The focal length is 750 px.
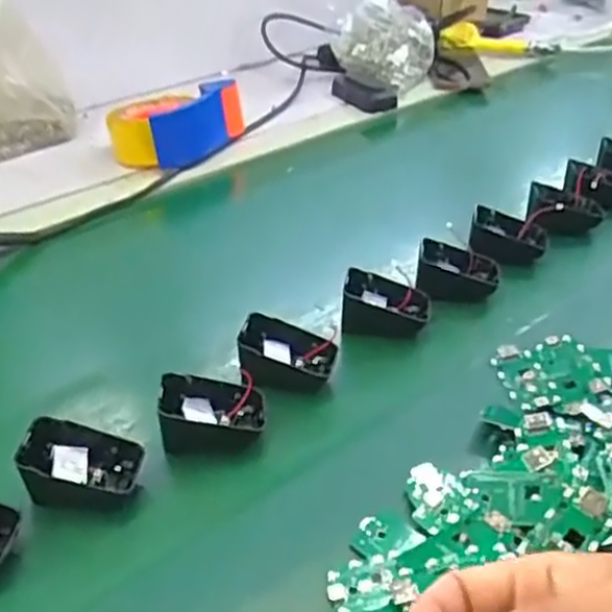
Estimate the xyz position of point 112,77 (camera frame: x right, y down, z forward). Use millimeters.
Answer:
(-331, -387, 1288)

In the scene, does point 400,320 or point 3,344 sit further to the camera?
point 3,344

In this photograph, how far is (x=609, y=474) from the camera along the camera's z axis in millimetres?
420

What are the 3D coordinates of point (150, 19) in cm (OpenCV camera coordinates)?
(-25.5, -46.7, 124.7)

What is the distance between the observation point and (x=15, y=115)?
2.821ft

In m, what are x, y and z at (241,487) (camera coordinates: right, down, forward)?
(-0.041, 0.114, 0.460)

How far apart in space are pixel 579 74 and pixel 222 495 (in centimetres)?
97.8

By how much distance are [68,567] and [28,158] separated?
1.936ft

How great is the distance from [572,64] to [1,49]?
2.701 ft

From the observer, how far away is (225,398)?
49.2cm

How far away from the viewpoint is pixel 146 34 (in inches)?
49.73

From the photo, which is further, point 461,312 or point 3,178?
point 3,178

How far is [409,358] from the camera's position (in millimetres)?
563

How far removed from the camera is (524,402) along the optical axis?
0.506m

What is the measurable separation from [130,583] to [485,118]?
886mm

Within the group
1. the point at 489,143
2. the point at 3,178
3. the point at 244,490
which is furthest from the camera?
the point at 489,143

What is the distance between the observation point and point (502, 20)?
126.1 cm

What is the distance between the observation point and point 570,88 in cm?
118.0

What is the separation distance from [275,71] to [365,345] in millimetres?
753

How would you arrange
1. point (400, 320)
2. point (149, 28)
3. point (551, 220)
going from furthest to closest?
point (149, 28)
point (551, 220)
point (400, 320)

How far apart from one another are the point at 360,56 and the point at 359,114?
0.142 metres

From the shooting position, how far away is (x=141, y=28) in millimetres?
1255
